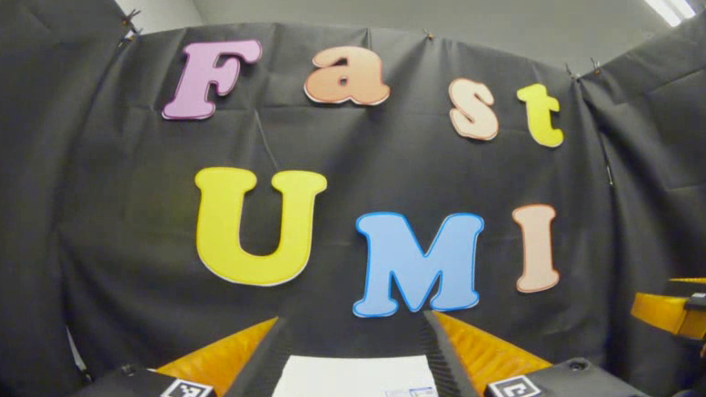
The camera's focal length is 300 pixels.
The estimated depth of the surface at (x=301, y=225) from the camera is 0.714m.
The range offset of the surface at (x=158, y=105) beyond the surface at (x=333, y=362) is 0.161m.
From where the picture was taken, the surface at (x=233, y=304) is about 0.644m away.
